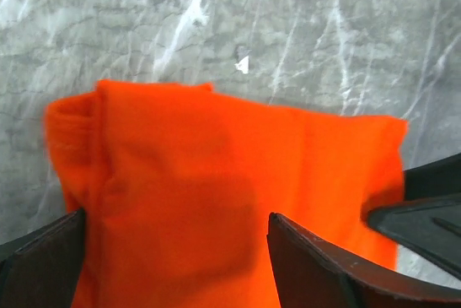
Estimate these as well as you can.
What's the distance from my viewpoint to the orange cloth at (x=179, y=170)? 148 mm
